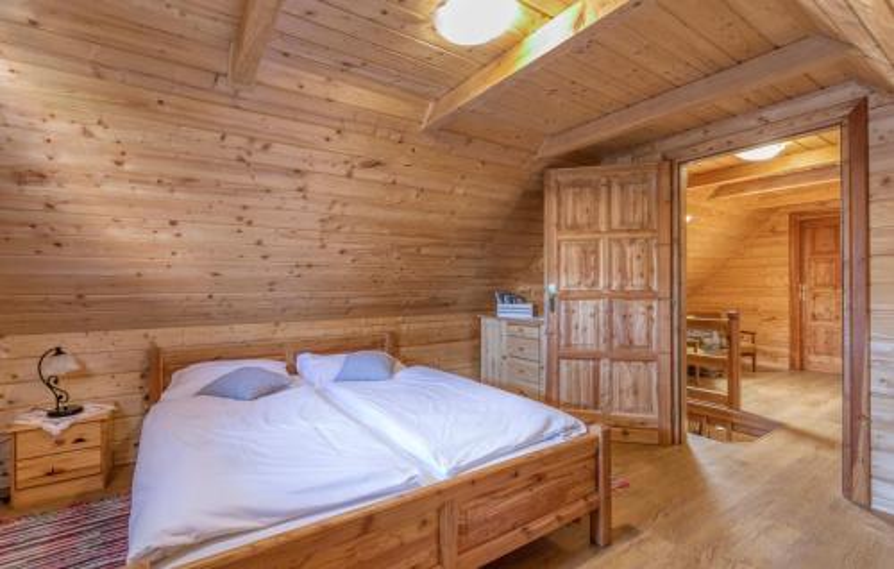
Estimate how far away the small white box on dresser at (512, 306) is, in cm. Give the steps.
Edges: (495, 304), (533, 304)
Real span ≈ 36.6 cm
Span in pixels = 533 − 495 = 38 px
Focal length ≈ 440 px
Depth = focal length × real span / span in pixels = 440 × 36.6 / 38 = 423.8 cm
